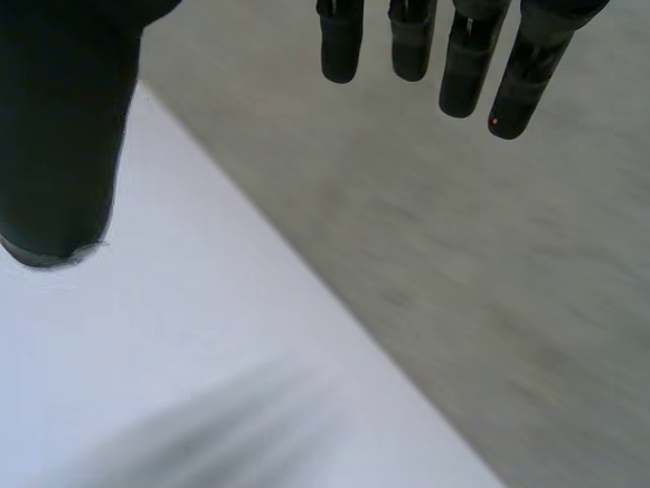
What's the distance from my viewpoint to the point at (280, 241)? Answer in a sentence.
The depth of the point at (280, 241) is 69.9 cm.
Depth to the point at (495, 69), please. Answer in a sentence.
Looking through the camera, the point at (495, 69) is about 56.6 cm away.
Which is closer: the point at (506, 208), the point at (229, 138)? Answer in a sentence.
Depth-wise, of the point at (506, 208) and the point at (229, 138), the nearer is the point at (506, 208).
Need depth of the point at (295, 269) from the camera. Answer in a sentence.
The z-distance from the camera to the point at (295, 269) is 66.7 cm.
From the point at (295, 269), how far is the point at (263, 432)? Answer in a sentence.
Measured point to point, the point at (295, 269) and the point at (263, 432) are 31.5 cm apart.
Check whether the distance from the camera to the point at (553, 231) exceeds 100 cm.
No
What distance separates the point at (263, 432) from the camera? Answer in a sentence.
The distance between the lens and the point at (263, 432) is 37.7 cm.
If you measured straight from the point at (553, 231) to the point at (280, 241) with a ruler, what would you get? Answer in a sentence.
The estimated distance from the point at (280, 241) to the point at (553, 231) is 38.6 cm.
